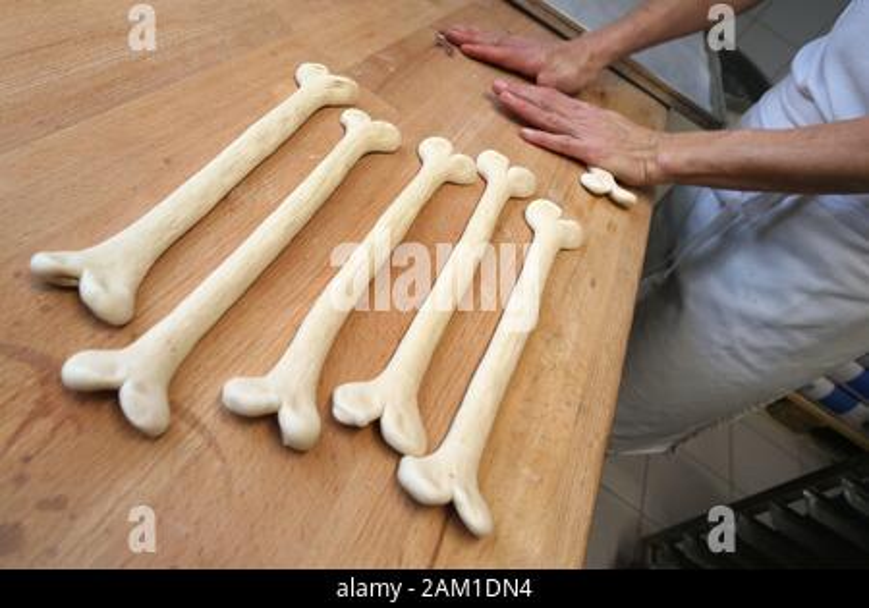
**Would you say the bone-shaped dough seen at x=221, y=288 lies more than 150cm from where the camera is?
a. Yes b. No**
b. No

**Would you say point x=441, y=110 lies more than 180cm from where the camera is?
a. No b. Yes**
a. No

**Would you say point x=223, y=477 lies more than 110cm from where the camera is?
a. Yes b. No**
b. No

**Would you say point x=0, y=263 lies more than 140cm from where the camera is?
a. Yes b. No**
b. No

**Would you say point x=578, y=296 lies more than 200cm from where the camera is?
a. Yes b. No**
b. No

